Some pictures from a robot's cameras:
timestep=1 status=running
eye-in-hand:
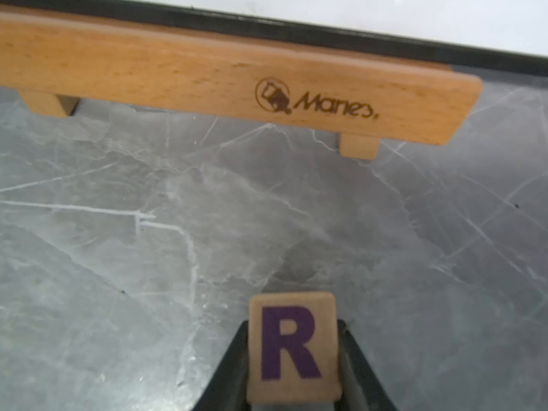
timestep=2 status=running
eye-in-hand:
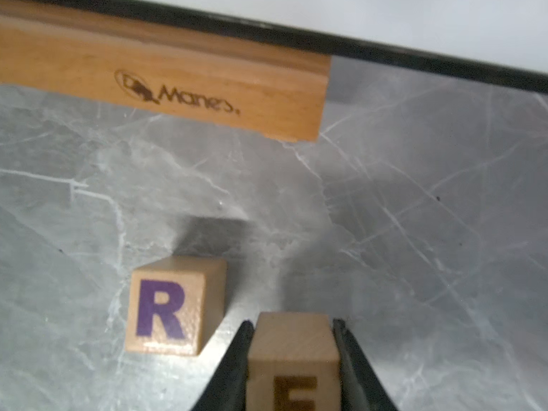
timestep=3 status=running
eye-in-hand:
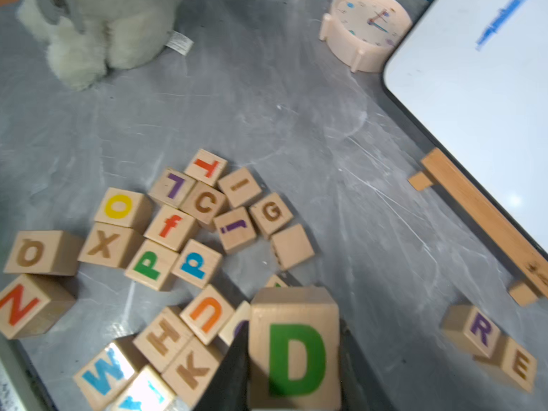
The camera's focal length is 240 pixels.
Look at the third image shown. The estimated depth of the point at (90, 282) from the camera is 20.9 cm.
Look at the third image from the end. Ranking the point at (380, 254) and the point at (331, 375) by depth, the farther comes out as the point at (380, 254).
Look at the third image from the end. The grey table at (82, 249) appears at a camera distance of 11.5 cm.
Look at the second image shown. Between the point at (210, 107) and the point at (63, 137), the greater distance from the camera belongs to the point at (63, 137).
